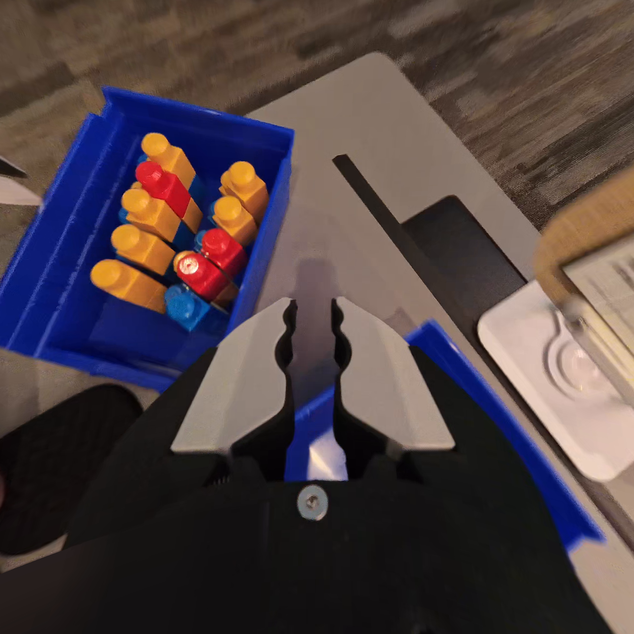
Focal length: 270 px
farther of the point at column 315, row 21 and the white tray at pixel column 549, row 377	The point at column 315, row 21
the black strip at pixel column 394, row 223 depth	0.37 metres
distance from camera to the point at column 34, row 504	0.28 metres
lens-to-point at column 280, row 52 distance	1.36 metres
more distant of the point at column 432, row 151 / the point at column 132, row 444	The point at column 432, row 151
